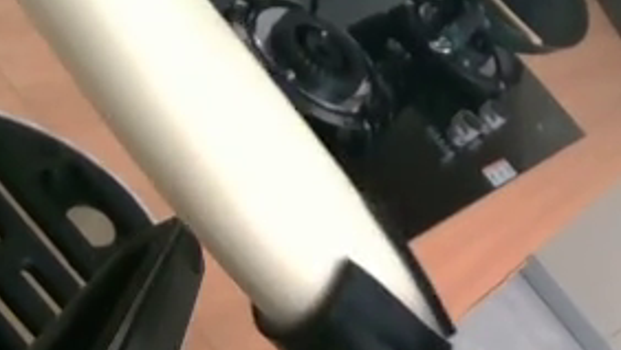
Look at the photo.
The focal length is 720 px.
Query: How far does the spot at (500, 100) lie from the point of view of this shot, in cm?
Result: 99.5
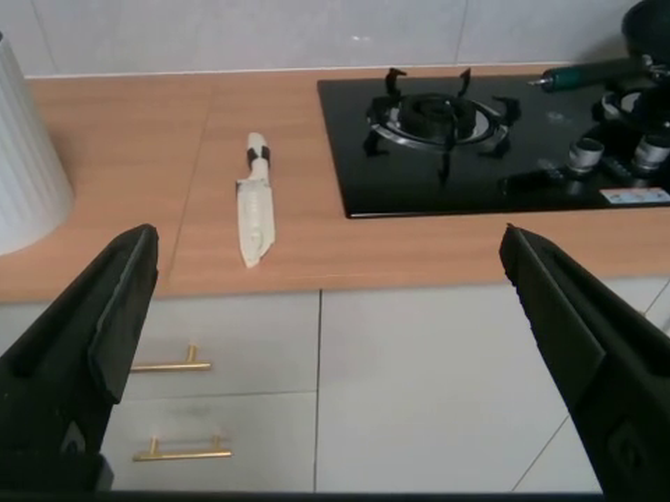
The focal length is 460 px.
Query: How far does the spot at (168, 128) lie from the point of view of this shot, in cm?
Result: 68.4
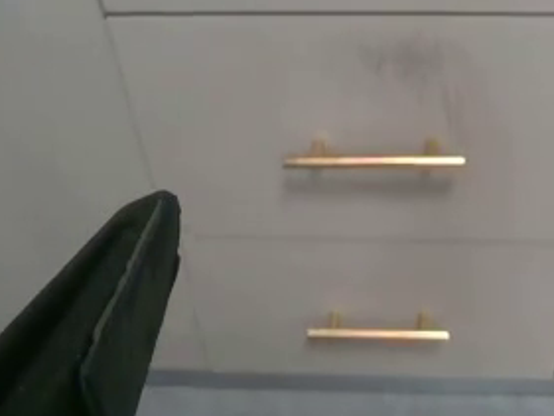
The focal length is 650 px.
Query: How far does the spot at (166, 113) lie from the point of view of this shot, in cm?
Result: 55.1
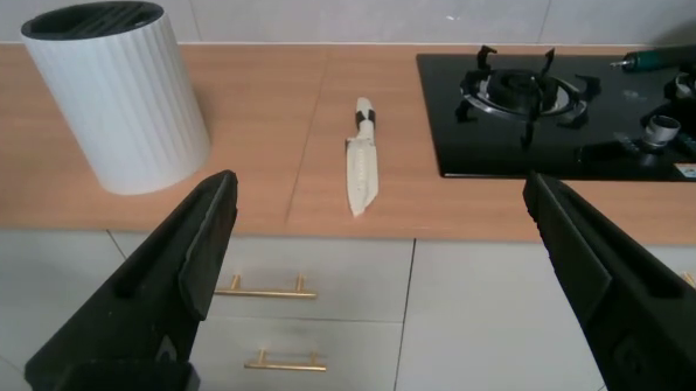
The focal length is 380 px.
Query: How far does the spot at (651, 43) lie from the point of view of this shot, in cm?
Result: 82.8
